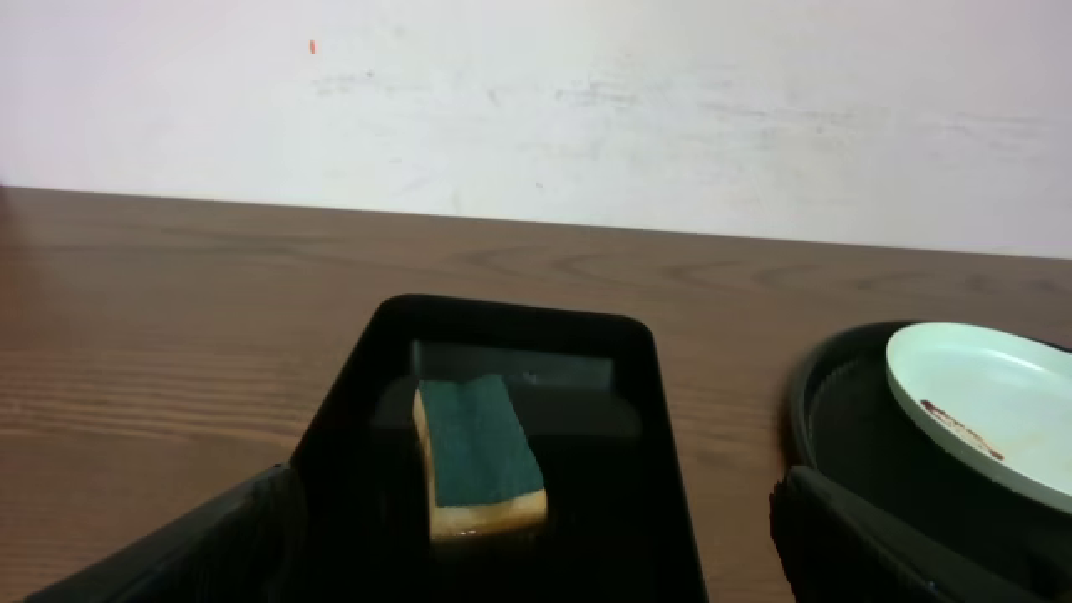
To fit around the green-topped sponge at (481, 469), the fingers should spread fifty-two millimetres.
Looking through the camera, the small tray at (612, 551) is about two hundred sixty-eight millimetres away.
